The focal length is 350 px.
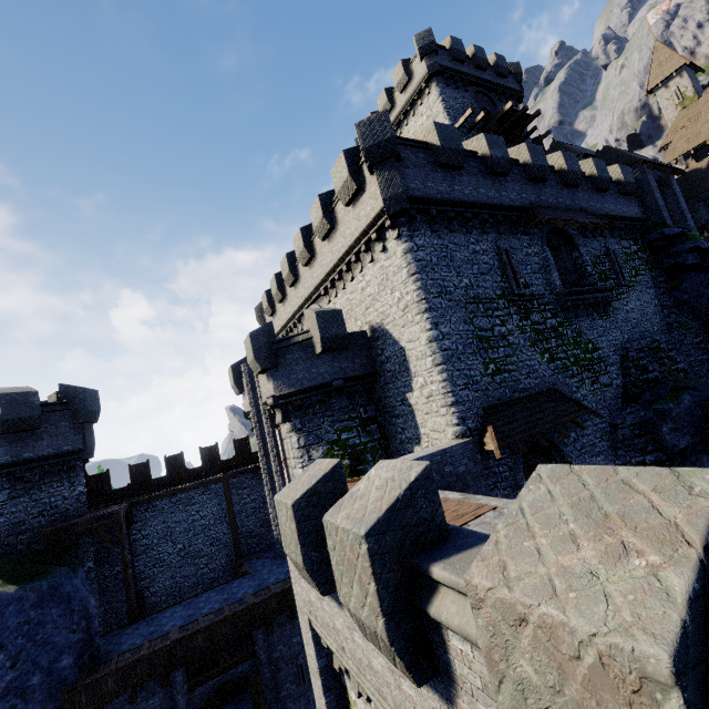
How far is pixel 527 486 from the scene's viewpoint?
318cm

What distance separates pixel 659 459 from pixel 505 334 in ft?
29.7

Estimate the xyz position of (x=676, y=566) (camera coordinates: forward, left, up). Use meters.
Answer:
(1.91, -1.74, -1.14)

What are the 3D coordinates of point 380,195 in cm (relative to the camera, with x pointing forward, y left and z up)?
(1403, -103, 629)

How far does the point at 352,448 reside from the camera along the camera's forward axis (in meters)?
15.9

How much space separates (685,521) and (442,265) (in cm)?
1299

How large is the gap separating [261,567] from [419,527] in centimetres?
1815

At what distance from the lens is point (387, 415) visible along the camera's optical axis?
54.3 feet

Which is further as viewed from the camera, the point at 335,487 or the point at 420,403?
the point at 420,403

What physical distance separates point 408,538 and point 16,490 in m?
20.1

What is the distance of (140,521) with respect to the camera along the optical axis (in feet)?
65.2

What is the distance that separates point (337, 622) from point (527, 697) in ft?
18.7

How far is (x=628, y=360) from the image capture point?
18.3 metres

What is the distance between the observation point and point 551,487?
300 centimetres

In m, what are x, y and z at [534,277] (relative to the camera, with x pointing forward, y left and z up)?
(16.69, -8.47, 3.62)

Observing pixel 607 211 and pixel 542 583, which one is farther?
pixel 607 211

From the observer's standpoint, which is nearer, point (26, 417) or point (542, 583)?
point (542, 583)

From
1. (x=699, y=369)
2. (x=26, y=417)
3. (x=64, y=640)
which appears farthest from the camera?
(x=699, y=369)

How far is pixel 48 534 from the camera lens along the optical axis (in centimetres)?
1542

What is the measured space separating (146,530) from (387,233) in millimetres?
20448

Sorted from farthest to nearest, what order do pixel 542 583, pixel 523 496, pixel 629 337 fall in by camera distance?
pixel 629 337
pixel 523 496
pixel 542 583

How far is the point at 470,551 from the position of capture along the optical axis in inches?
163

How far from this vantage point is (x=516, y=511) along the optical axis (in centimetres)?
300
